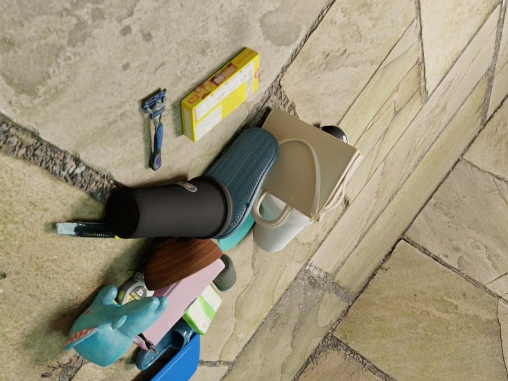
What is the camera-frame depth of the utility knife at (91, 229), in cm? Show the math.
Edges: (56, 231), (113, 233)
True span parallel to the image plane ≈ 8.4 cm
Span in pixels = sqrt((113 - 56)^2 + (233 - 231)^2) = 57 px
Focal length ≈ 640 px
Distance from the camera = focal length * true span / span in pixels = 640 * 8.4 / 57 = 94.3 cm
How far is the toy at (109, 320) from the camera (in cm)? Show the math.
Edges: (161, 296), (103, 366)
True span parallel to the image plane ≈ 15.1 cm
Span in pixels = sqrt((161 - 103)^2 + (366 - 296)^2) = 91 px
Distance from the camera = focal length * true span / span in pixels = 640 * 15.1 / 91 = 106.2 cm
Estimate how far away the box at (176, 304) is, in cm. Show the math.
Edges: (219, 258), (142, 348)
True span parallel to the image plane ≈ 23.0 cm
Span in pixels = sqrt((219 - 142)^2 + (348 - 258)^2) = 118 px
Distance from the camera = focal length * true span / span in pixels = 640 * 23.0 / 118 = 124.7 cm
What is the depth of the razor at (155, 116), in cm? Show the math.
Edges: (159, 89), (154, 170)
True span parallel to the image plane ≈ 11.7 cm
Span in pixels = sqrt((159 - 154)^2 + (170 - 89)^2) = 81 px
Distance from the camera = focal length * true span / span in pixels = 640 * 11.7 / 81 = 92.4 cm
